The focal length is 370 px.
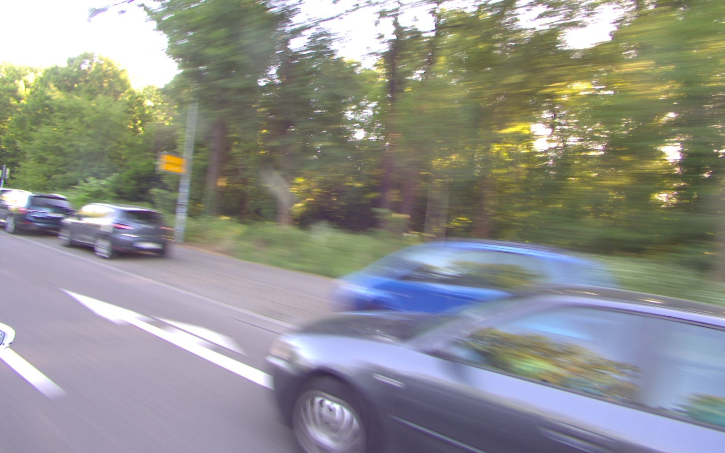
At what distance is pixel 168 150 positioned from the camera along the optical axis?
1381 inches

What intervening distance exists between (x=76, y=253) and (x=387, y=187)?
38.1ft

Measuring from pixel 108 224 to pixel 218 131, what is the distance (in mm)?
9536

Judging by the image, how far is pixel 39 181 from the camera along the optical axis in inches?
962

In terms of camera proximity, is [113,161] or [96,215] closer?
[96,215]

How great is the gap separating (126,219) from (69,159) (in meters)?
23.8

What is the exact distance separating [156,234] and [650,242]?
13692 millimetres

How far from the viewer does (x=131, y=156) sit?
30047 mm

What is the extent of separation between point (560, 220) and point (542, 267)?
8257 millimetres

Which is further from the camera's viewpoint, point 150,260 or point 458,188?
point 458,188

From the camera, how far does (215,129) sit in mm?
18303

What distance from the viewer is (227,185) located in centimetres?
1865

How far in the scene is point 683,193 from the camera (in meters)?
10.3

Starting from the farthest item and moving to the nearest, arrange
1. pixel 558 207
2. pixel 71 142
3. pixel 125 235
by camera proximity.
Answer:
pixel 71 142, pixel 558 207, pixel 125 235

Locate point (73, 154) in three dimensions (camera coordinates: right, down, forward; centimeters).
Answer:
(-2013, -546, 2578)

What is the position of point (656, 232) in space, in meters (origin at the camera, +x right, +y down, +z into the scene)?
(7.52, -0.10, 9.60)

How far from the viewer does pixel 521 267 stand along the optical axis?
454 centimetres

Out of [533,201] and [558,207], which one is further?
[533,201]

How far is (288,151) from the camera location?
14753 mm

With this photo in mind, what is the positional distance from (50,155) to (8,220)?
56.9 ft

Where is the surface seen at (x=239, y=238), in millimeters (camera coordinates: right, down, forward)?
(-5300, 50, 15917)

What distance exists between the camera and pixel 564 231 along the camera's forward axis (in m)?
11.5

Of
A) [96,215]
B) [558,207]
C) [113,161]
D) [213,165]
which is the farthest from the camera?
[113,161]
